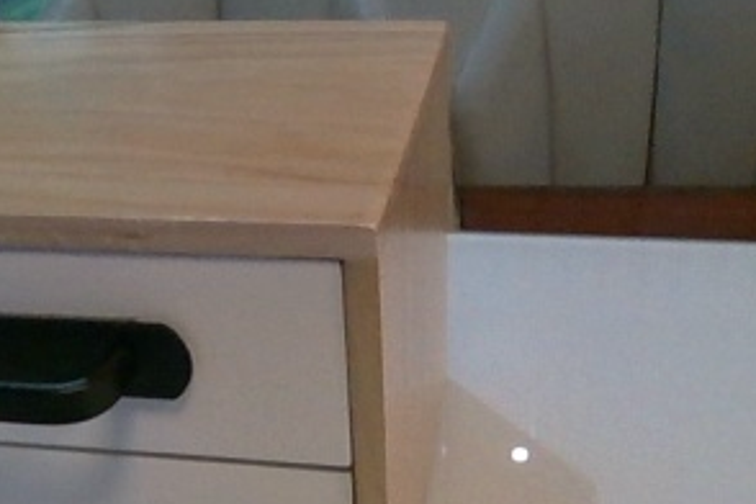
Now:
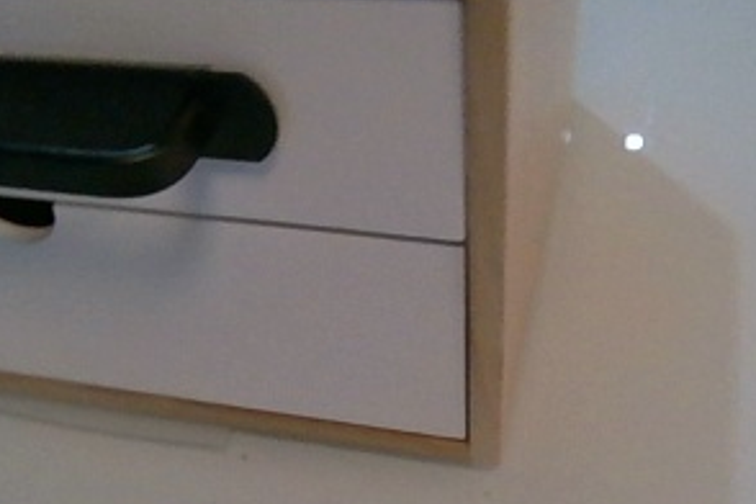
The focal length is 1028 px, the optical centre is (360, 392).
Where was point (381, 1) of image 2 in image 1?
[278, 265]
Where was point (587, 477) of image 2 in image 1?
out of view
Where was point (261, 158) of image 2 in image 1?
[175, 396]
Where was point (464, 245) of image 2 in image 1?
[351, 470]
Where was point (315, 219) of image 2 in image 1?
[221, 450]
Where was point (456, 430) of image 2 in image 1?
out of view
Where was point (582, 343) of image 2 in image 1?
out of view
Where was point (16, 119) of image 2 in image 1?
out of view
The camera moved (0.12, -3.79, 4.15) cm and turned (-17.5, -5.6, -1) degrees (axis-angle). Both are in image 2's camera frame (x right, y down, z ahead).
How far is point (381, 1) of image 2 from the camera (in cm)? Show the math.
In image 1: (278, 265)
Lens distortion: small
With the camera's turn undone = (278, 265) rotated by (17.5, 5.6, 1) degrees = (382, -77)
Disparity in y = -77 − 1 = -78 px
Pixels from centre = -77 − 392 = -469 px
Depth = (focal length × move down − pixels from centre × move ahead) ÷ disparity = (1028 × (-3.79) − (-469) × 4.15) ÷ (-78) = (-3896.12 − (-1946.35)) ÷ (-78) = -1949.77 ÷ (-78) = 25.0 cm
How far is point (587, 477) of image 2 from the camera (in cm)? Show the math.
In image 1: out of view, so can't triangulate
Depth by eye ≈ 40.6 cm
